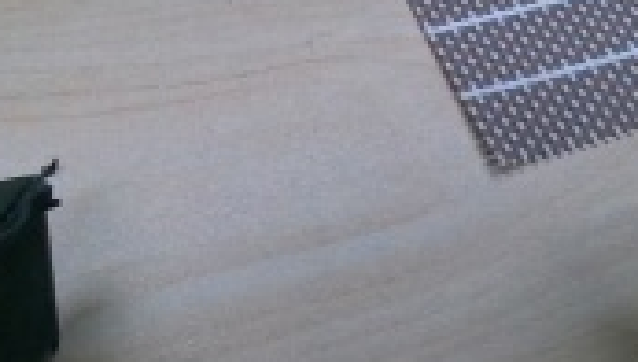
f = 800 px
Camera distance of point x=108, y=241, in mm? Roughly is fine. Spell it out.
One hundred seven millimetres

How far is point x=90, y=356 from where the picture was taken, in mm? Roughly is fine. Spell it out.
Ninety-nine millimetres

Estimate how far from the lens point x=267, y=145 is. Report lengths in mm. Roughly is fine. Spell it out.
One hundred fourteen millimetres

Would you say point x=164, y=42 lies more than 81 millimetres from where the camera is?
Yes

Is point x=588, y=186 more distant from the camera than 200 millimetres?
No

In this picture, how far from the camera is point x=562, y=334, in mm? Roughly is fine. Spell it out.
One hundred three millimetres

